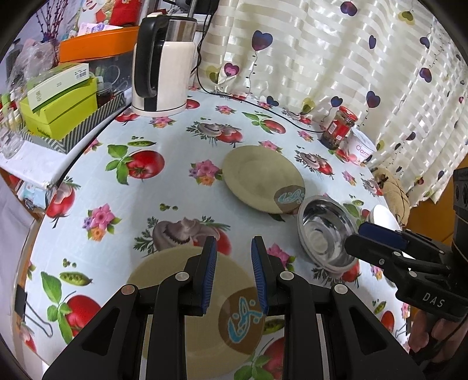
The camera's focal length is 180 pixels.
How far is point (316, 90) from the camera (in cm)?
46.8
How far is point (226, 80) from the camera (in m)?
0.491
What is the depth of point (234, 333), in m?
0.147
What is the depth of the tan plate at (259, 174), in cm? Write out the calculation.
Physical span ~ 14.7 cm
Edge pixels: (222, 164), (304, 194)
Span in pixels = sqrt((304 - 222)**2 + (194 - 164)**2) = 87 px
Distance = focal length * physical span / span in pixels = 180 * 14.7 / 87 = 30.4 cm
